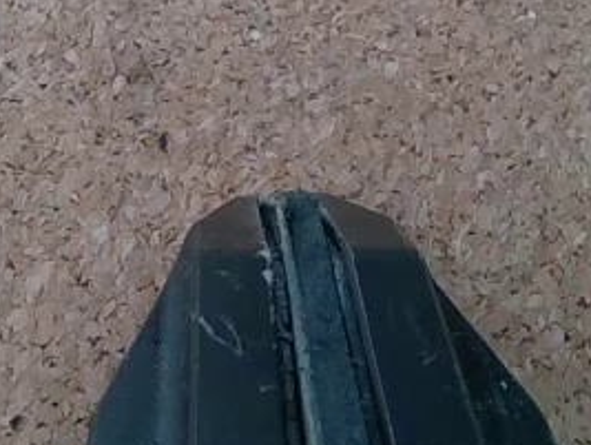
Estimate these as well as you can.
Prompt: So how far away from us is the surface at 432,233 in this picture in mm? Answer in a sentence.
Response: The distance between the camera and the surface at 432,233 comes out to 109 millimetres.

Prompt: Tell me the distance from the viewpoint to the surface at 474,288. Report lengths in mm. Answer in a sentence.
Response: The z-distance from the camera to the surface at 474,288 is 107 millimetres.

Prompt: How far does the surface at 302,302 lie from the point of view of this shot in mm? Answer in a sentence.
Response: The surface at 302,302 is at a depth of 76 millimetres.

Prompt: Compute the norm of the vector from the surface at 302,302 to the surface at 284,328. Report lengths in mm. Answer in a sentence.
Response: The direct distance between the surface at 302,302 and the surface at 284,328 works out to 4 millimetres.

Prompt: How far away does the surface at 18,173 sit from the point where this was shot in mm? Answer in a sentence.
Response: The surface at 18,173 sits 112 millimetres from the camera.

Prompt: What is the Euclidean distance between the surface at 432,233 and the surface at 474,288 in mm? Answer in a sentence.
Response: Going straight from the surface at 432,233 to the surface at 474,288 covers 8 millimetres.

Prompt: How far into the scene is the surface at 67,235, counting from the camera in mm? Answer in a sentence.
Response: The image puts the surface at 67,235 at a depth of 109 millimetres.

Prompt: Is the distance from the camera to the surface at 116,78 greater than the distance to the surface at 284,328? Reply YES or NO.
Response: YES

